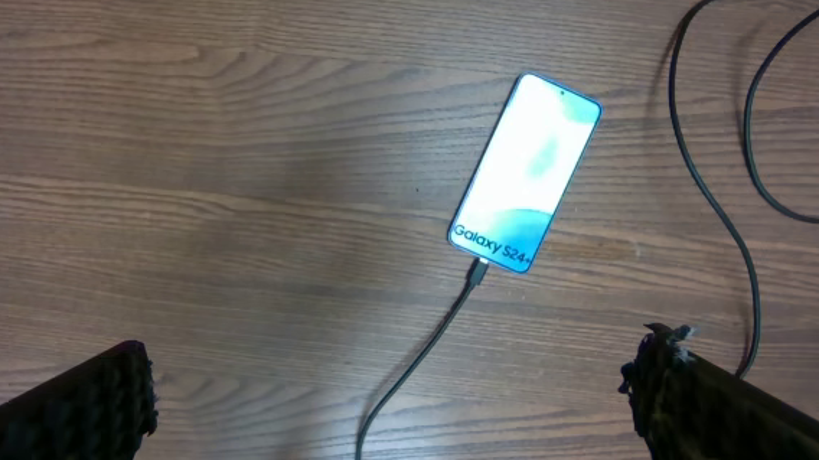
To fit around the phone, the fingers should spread 74 mm.
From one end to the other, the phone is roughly 157 mm.
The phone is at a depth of 390 mm.
